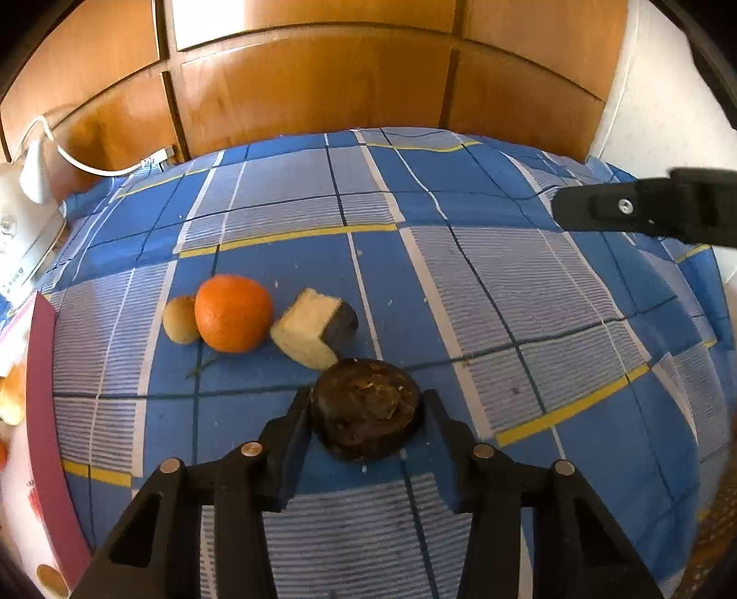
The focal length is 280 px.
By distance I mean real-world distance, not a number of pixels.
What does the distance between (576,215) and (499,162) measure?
0.24 meters

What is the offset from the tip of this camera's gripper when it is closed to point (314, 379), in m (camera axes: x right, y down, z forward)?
(-0.024, -0.007, 0.002)

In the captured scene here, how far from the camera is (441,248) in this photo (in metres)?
0.19

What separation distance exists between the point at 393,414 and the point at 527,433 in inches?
2.94

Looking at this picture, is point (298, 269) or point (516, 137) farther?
point (516, 137)

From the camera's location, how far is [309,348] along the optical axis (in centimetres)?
11.7

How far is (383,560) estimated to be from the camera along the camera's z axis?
0.08 meters

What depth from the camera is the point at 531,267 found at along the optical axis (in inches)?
7.35

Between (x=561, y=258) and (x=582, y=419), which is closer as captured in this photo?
(x=582, y=419)

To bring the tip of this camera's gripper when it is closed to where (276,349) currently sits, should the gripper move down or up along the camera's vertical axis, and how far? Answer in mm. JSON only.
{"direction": "up", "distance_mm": 21}

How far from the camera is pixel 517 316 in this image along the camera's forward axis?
159mm

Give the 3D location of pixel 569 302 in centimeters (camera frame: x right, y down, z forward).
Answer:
(15.0, -1.4, 16.9)

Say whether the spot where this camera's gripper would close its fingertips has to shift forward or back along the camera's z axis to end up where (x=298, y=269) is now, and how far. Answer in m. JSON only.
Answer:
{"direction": "forward", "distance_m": 0.042}

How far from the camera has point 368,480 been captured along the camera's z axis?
0.11 metres

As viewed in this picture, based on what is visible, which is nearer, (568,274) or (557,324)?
(557,324)

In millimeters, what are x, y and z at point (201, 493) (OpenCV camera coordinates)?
(-48, 50, 61)

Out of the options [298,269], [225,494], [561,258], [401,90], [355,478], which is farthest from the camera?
[401,90]

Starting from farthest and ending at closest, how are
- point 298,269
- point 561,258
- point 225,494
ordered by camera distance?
point 561,258, point 298,269, point 225,494

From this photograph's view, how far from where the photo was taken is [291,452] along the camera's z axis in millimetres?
79

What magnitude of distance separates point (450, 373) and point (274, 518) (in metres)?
0.11

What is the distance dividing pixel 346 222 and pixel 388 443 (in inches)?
6.19

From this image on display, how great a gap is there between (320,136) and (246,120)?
0.380 ft

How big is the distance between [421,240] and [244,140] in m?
0.31

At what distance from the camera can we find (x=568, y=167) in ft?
1.12

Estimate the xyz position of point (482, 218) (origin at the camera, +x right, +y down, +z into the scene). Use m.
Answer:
(0.100, -0.088, 0.216)

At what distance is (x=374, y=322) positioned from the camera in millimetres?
153

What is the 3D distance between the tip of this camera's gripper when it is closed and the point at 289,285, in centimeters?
8.0
